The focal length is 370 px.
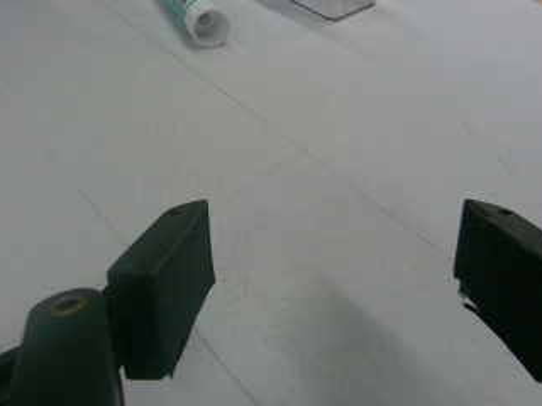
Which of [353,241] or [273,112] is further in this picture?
[273,112]

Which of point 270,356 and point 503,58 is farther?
point 503,58

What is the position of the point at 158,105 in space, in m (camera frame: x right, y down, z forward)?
(-0.061, -0.053, 0.207)

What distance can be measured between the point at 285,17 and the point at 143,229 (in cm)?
20.0

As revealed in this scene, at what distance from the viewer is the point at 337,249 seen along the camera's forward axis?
15.2 cm

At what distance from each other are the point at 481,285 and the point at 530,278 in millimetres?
17

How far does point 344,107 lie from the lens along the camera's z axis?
0.688ft

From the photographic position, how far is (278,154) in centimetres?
18.5

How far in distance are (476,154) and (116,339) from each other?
0.628 feet

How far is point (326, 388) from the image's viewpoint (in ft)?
0.393

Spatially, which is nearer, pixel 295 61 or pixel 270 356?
pixel 270 356

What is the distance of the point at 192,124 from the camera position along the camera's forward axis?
198mm

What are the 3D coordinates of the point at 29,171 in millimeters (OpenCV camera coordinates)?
(-109, -14, 176)

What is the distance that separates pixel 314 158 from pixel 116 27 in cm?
17.4

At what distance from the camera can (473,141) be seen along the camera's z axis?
0.640ft

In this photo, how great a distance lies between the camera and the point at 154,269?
67 millimetres

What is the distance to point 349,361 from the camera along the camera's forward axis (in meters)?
0.125

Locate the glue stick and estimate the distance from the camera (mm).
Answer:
(197, 19), 227 mm
